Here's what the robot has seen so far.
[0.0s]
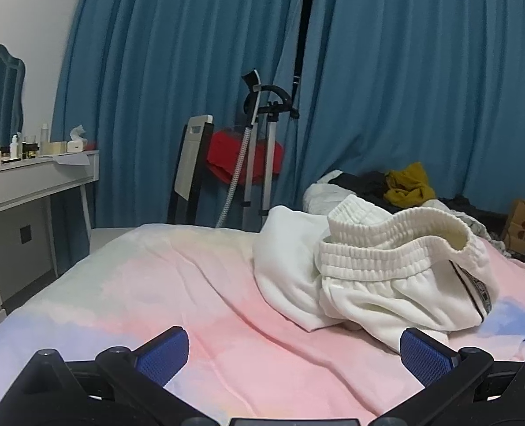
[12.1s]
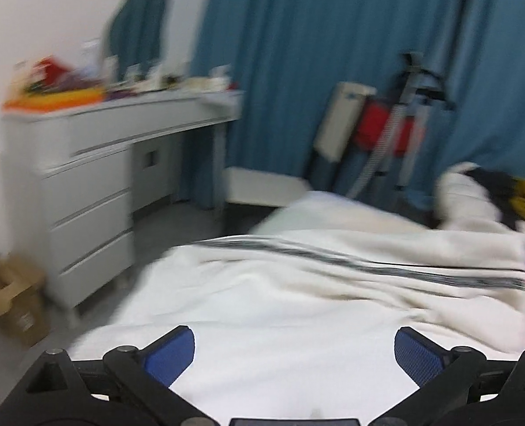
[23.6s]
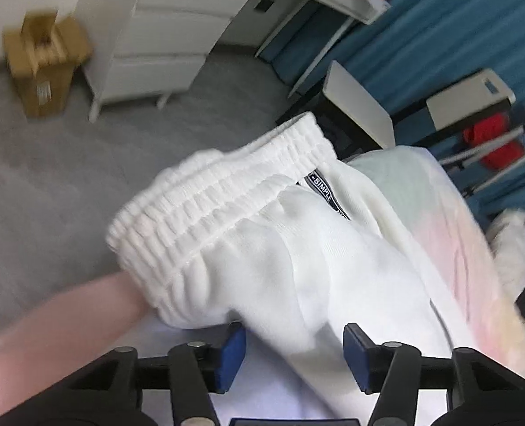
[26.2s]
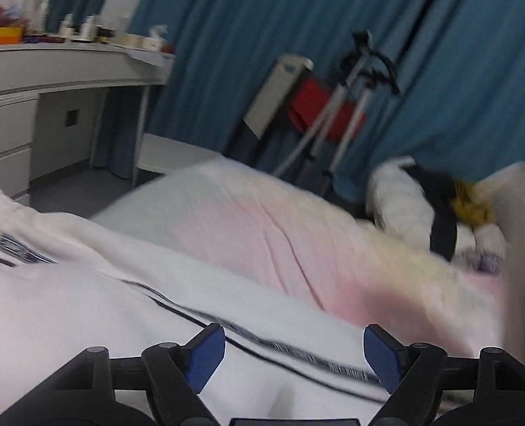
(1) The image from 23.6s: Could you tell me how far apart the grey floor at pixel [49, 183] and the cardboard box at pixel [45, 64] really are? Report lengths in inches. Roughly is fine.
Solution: around 14 inches
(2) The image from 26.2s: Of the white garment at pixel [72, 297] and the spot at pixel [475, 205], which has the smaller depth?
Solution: the white garment at pixel [72, 297]
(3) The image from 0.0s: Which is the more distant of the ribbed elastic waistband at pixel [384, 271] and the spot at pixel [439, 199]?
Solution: the spot at pixel [439, 199]
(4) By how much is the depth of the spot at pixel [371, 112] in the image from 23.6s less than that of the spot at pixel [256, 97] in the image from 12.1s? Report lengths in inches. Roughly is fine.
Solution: 20 inches
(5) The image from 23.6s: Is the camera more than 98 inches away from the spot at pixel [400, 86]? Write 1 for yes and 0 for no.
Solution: 0
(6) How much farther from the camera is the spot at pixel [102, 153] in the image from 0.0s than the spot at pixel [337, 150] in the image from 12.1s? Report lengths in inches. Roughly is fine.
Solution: 15 inches
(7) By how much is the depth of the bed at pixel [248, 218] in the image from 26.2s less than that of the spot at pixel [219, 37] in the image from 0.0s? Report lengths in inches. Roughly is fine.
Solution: 43 inches
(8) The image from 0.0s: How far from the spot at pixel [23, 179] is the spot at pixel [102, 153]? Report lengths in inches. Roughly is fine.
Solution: around 27 inches
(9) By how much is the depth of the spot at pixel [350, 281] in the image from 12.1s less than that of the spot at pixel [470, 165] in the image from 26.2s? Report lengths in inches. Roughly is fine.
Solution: 37 inches
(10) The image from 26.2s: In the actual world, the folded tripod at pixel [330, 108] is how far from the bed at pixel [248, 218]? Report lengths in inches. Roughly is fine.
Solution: around 39 inches
